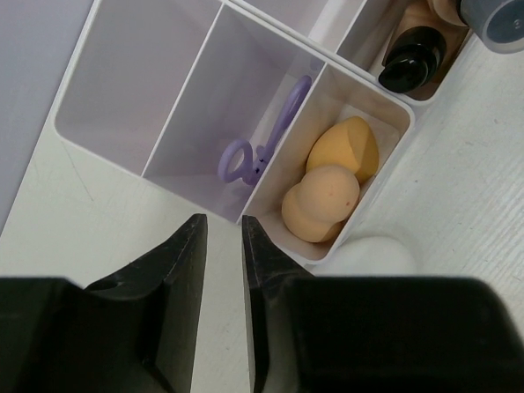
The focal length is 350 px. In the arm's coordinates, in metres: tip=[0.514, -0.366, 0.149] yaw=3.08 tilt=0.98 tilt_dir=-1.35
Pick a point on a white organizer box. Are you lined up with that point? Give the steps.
White organizer box: pixel (135, 100)
Going straight down, the gripper lands at: (247, 219)
Gap right in the picture: about -0.068 m
Gap up in the picture: about 0.068 m
Picture right, in the arm's axes = (cos(yaw), sin(yaw)) = (cos(3.08), sin(3.08)) = (-0.998, 0.062)
Picture up, in the arm's axes = (-sin(yaw), cos(yaw)) = (-0.062, -0.998)
Move = gap right * picture right + gap up * picture up = -0.068 * (-0.998, 0.062) + 0.068 * (-0.062, -0.998) = (0.064, -0.072) m
Goal = tip + move = (0.514, -0.366) + (0.064, -0.072) = (0.578, -0.438) m
Length of the move = sqrt(0.064^2 + (-0.072)^2) = 0.096 m
Lined up (within 0.02 m)? 0.096 >= 0.02, so no
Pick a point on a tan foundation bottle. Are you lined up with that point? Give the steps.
Tan foundation bottle: pixel (424, 44)
Going straight down, the gripper lands at: (247, 219)
Gap right in the picture: about 0.081 m
Gap up in the picture: about 0.079 m
Picture right, in the arm's axes = (cos(yaw), sin(yaw)) = (cos(3.08), sin(3.08)) = (-0.998, 0.062)
Picture up, in the arm's axes = (-sin(yaw), cos(yaw)) = (-0.062, -0.998)
Move = gap right * picture right + gap up * picture up = 0.081 * (-0.998, 0.062) + 0.079 * (-0.062, -0.998) = (-0.086, -0.074) m
Goal = tip + move = (0.514, -0.366) + (-0.086, -0.074) = (0.428, -0.440) m
Length of the move = sqrt((-0.086)^2 + (-0.074)^2) = 0.113 m
Lined up (within 0.02 m)? 0.113 >= 0.02, so no
